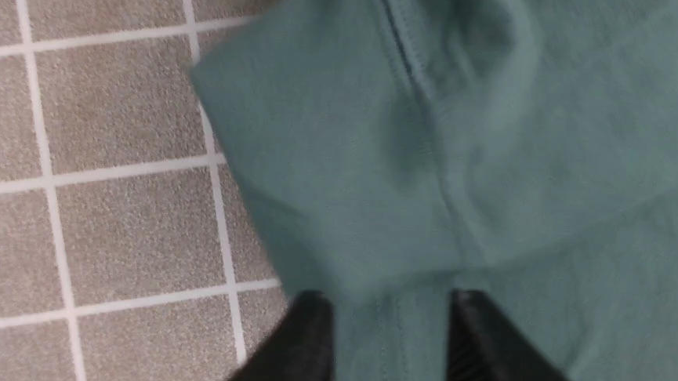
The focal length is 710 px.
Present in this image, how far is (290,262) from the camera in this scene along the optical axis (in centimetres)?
21.4

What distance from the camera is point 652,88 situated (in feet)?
0.705

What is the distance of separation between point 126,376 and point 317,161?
3.38 inches

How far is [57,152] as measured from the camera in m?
0.214

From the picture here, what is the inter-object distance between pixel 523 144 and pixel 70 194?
13.6cm

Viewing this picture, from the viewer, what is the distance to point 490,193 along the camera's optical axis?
0.215 meters

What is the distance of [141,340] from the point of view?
8.58 inches

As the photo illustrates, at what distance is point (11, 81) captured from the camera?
0.697ft

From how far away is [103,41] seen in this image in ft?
0.695

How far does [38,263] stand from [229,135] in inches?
2.66

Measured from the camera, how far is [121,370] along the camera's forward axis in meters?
0.219

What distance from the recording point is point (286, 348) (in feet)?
0.310

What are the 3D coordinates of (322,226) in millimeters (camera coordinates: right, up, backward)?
(-5, -11, -214)

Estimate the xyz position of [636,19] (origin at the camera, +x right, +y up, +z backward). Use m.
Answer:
(0.091, 0.053, -0.212)

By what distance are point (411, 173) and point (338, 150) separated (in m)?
0.023

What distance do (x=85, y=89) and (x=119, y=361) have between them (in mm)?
82

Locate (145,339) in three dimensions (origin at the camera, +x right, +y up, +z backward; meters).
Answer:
(-0.058, -0.045, -0.218)
